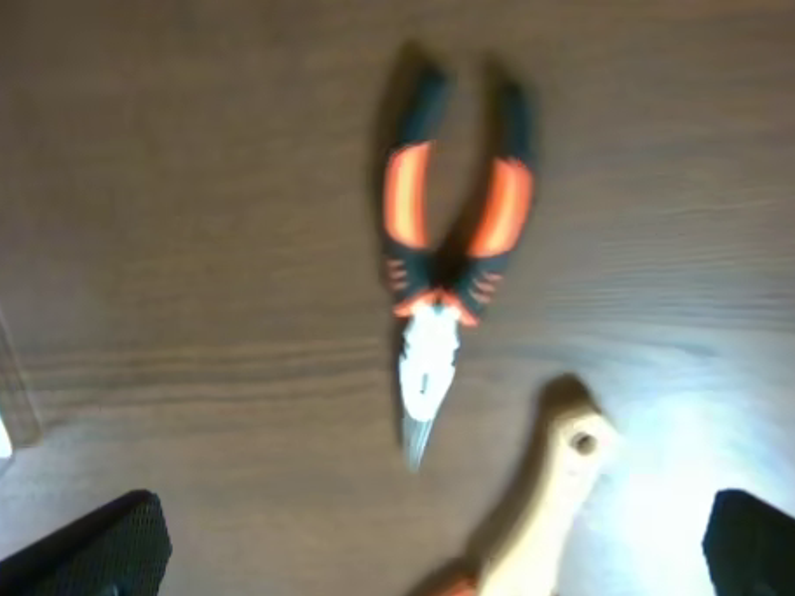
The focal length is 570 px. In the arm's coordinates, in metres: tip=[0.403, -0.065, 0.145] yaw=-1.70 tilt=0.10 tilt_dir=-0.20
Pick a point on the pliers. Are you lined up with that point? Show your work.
Pliers: at (443, 305)
Going straight down, the gripper lands at: (428, 288)
Offset right in the picture ≈ 0.006 m
Offset up in the picture ≈ -0.008 m
Picture right, in the arm's axes = (cos(yaw), sin(yaw)) = (cos(-1.70), sin(-1.70)) = (-0.129, -0.992)
Picture up, in the arm's axes = (-sin(yaw), cos(yaw)) = (0.992, -0.129)
Move = offset right · picture right + offset up · picture up = 0.006 · (-0.129, -0.992) + (-0.008) · (0.992, -0.129) = (-0.009, -0.005) m
New position = tip + move = (0.403, -0.065) + (-0.009, -0.005) = (0.394, -0.070) m
Length of the move = √((-0.009)² + (-0.005)²) = 0.010 m
Lined up (within 0.02 m)? 0.010 < 0.02, so yes
